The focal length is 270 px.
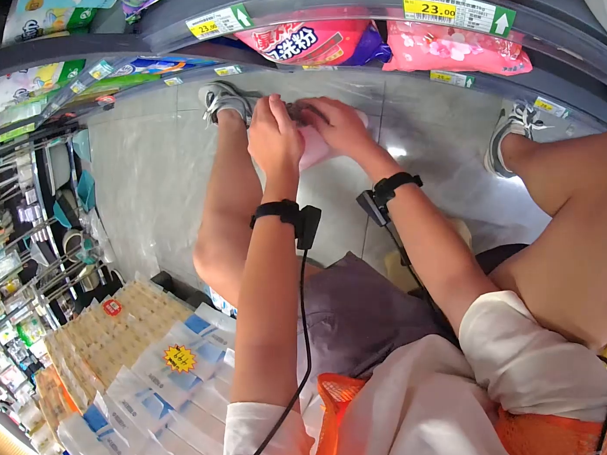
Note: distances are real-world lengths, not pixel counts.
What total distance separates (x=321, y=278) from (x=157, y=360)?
72.0 centimetres

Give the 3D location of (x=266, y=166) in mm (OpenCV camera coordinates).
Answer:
(-58, -95, 408)

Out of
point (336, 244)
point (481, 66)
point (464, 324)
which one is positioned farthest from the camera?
point (336, 244)

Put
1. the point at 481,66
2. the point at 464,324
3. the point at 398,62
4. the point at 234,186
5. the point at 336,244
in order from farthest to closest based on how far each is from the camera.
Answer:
the point at 336,244 > the point at 234,186 > the point at 398,62 > the point at 481,66 > the point at 464,324

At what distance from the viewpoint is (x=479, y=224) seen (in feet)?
1.875

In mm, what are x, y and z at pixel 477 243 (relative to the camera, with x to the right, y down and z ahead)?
(449, 43, 589)

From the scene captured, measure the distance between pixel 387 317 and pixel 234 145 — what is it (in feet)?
1.652

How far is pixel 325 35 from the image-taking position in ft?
1.202

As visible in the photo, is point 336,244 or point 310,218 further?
point 336,244

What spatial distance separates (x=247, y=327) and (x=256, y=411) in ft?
0.338

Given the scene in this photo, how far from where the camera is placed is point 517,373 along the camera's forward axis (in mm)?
161

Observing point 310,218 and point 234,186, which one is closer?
point 310,218

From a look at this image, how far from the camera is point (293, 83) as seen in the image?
0.679 m

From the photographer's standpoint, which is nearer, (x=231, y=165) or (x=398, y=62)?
(x=398, y=62)

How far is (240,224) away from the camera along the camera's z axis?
47.6cm

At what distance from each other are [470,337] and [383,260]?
50.9cm

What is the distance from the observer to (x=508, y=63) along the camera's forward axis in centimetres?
30.5

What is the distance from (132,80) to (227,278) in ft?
2.460

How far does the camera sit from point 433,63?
0.379m

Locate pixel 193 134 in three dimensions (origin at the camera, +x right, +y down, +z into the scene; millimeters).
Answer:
(-411, -339, 887)

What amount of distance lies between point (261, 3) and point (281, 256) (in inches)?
11.82

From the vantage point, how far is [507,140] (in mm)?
406

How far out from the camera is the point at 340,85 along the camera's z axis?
627 millimetres
